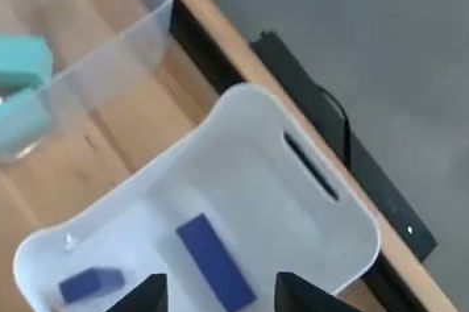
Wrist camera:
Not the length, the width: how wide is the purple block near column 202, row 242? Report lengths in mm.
Roughly 24 mm

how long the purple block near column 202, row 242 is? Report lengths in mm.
Roughly 75 mm

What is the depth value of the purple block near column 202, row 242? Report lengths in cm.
Roughly 31.8 cm

